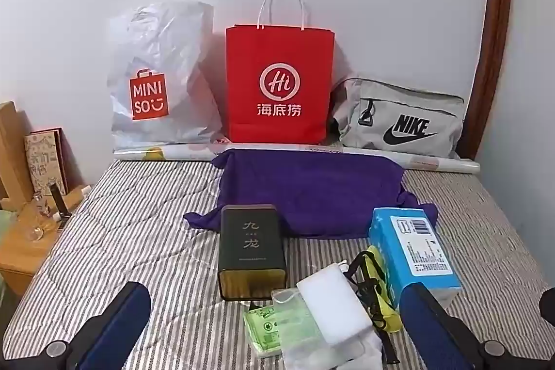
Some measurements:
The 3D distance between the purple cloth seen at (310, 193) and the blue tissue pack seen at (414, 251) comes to 23.6cm.
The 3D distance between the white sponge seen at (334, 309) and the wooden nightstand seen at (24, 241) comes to 83.3cm.
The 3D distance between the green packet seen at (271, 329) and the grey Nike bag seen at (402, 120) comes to 54.9cm.
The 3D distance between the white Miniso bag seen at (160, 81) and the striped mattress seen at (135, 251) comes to 33.6cm.
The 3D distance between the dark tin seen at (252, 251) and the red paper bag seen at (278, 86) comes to 40.5cm.
